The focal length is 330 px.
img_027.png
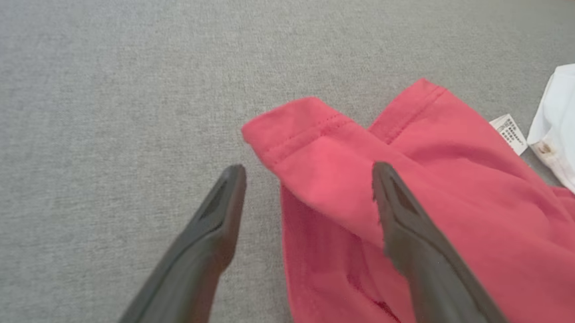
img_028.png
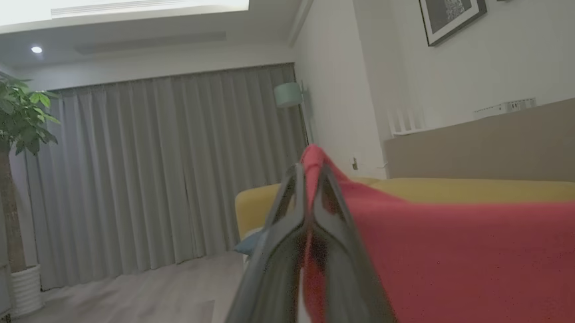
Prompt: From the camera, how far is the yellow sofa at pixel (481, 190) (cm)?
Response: 91.6 cm.

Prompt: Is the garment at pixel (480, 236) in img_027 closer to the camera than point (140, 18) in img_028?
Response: Yep.

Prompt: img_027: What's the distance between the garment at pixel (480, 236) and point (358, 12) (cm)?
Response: 22.1 cm.

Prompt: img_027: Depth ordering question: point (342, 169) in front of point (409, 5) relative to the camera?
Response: Yep.

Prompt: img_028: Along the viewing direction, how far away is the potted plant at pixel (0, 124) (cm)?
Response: 262.7 cm.

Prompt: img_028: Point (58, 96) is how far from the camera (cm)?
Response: 352.5 cm.

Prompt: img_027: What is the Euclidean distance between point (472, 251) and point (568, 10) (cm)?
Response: 43.7 cm.

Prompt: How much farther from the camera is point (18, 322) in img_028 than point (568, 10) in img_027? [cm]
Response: 219.0 cm.

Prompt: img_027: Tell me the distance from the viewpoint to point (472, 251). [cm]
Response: 11.4 cm.

